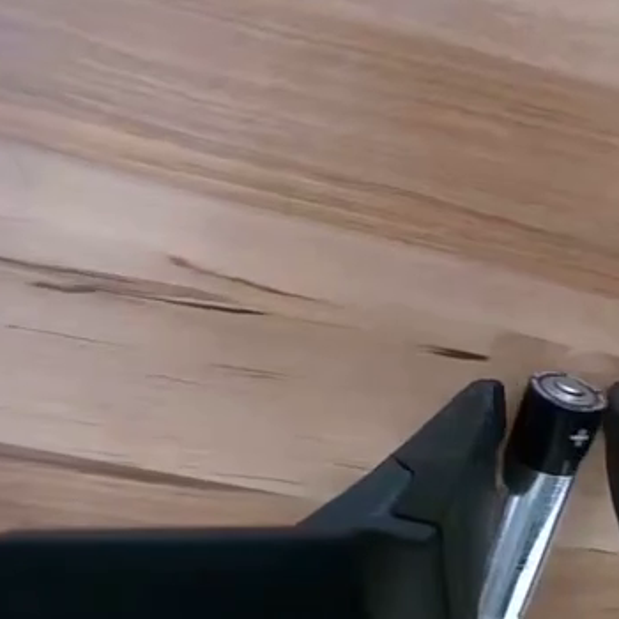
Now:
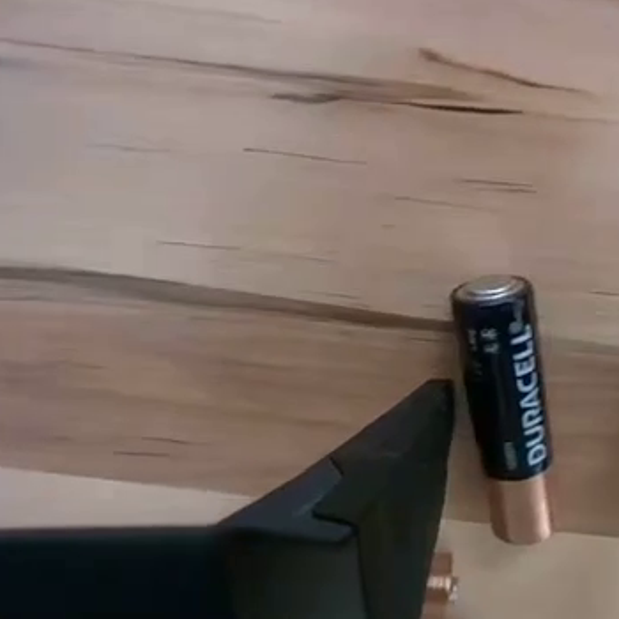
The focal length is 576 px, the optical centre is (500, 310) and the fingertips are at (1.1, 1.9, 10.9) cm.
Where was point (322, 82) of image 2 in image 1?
[78, 275]
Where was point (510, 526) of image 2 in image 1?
out of view
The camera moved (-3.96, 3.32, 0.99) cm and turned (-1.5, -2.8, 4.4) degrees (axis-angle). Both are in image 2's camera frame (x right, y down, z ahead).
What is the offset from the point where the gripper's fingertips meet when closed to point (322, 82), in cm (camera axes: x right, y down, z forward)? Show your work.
Same point in image 1: (78, 275)
Lens distortion: small
Without the rotation = (78, 275) rotated by (1.5, 2.8, -4.4) degrees = (117, 292)
Disparity in y = 292 - 82 = 210 px
Pixels from centre = 292 - 310 = -18 px
Depth = (focal length × move down - pixels from centre × move ahead) / disparity = (576 × 3.32 - (-18) × 0.99) / 210 = (1912.32 - (-17.82)) / 210 = 1930.14 / 210 = 9.2 cm
Right of the camera = (x - centre x) × depth / focal length = (322 - 500) × 9.2 / 576 = -2.8 cm
Down from the camera = (y - centre y) × depth / focal length = (82 - 310) × 9.2 / 576 = -3.6 cm
From the fingertips = (right, down, depth) - fingertips = (-2.8, -3.6, 9.2) - (1.1, 1.9, 10.9) = (-3.9, -5.5, -1.7) cm
Between the fingers? no
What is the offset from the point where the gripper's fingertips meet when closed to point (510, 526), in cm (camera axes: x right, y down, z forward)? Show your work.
Same point in image 1: out of view, so can't triangulate
Depth ≈ 10.7 cm
Right of the camera = (x - centre x) × depth / focal length = (510 - 500) × 10.7 / 576 = 0.2 cm
Down from the camera = (y - centre y) × depth / focal length = (526 - 310) × 10.7 / 576 = 4.0 cm
From the fingertips = (right, down, depth) - fingertips = (0.2, 4.0, 10.7) - (1.1, 1.9, 10.9) = (-0.9, 2.1, -0.2) cm
Between the fingers? no
